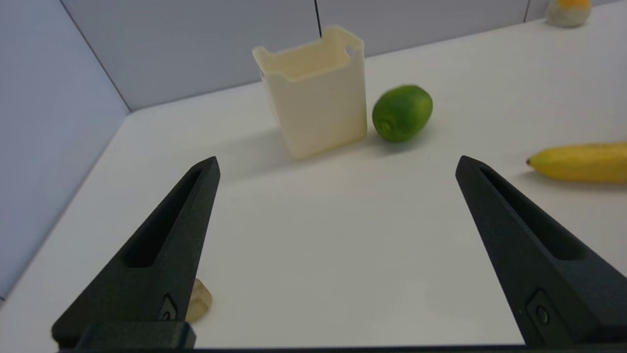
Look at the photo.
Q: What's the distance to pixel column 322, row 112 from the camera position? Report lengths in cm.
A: about 38 cm
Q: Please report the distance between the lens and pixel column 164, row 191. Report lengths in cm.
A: about 42 cm
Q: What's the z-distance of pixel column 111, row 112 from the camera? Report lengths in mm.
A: about 577 mm
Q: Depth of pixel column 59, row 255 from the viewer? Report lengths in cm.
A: about 36 cm
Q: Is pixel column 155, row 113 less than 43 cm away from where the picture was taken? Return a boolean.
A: false
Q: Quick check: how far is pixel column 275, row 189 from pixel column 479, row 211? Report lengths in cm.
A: about 30 cm
